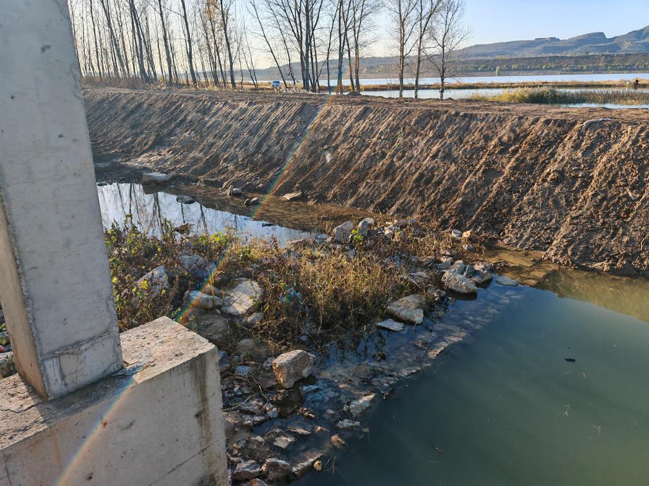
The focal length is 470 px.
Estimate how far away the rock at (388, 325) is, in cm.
600.4
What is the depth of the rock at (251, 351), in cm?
523.8
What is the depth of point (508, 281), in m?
7.465
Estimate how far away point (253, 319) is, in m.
5.613
